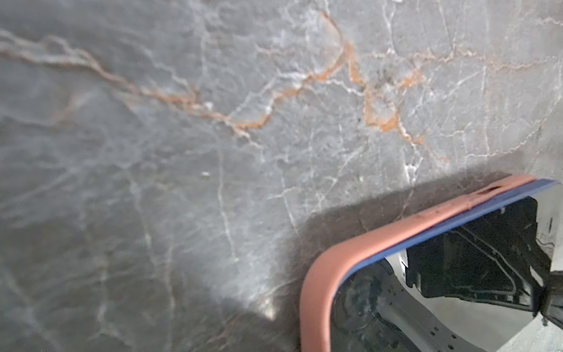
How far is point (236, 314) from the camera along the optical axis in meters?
0.083

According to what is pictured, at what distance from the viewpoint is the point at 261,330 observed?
0.087 metres

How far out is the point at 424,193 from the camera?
119mm

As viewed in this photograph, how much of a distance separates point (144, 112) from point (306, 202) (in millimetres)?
43

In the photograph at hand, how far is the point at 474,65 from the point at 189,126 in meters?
0.114

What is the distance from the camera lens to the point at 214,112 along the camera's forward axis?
7.5cm

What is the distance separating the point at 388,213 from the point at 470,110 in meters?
0.058

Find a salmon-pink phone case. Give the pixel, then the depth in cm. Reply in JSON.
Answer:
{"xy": [314, 319], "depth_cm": 8.4}

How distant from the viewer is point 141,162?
69 mm

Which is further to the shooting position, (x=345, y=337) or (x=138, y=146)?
(x=345, y=337)

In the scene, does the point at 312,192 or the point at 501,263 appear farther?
the point at 501,263

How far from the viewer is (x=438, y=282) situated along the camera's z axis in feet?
0.347

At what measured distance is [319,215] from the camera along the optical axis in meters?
0.093

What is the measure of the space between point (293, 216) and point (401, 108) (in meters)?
0.051

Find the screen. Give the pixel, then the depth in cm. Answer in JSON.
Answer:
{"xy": [432, 309], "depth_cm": 10.5}

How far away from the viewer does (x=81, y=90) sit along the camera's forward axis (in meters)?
0.063

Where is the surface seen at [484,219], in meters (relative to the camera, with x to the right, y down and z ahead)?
(0.076, 0.015, 0.115)

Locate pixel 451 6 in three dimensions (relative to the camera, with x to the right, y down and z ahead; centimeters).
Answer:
(6.0, -5.5, 11.5)

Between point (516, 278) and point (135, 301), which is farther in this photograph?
point (516, 278)
